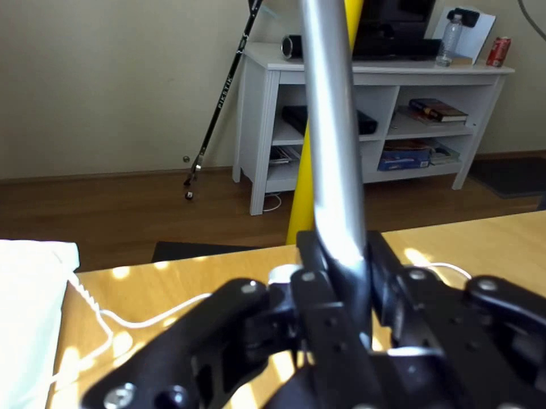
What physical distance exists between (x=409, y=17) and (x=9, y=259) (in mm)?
1947

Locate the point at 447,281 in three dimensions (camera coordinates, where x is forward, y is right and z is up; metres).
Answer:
(0.315, 0.131, -0.058)

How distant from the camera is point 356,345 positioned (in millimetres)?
90

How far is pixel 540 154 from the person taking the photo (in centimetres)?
275.0

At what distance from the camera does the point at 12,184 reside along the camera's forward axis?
1781 millimetres

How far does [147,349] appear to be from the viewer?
9.5 cm

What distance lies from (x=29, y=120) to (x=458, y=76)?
69.58 inches

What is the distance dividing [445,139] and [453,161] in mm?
118

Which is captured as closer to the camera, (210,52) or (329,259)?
(329,259)

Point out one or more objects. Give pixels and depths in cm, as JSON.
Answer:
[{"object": "silvery handle", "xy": [332, 136], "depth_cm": 14.8}]

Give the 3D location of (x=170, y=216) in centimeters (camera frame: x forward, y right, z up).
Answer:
(170.3, -41.9, -4.8)

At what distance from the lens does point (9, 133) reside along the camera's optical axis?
5.446 feet

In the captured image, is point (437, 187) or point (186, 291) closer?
point (186, 291)

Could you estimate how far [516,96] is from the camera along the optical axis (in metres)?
2.446

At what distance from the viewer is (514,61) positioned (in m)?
2.295

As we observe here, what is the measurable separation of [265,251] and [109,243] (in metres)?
1.341

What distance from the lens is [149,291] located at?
0.889 ft

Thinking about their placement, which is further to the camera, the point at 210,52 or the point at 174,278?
the point at 210,52
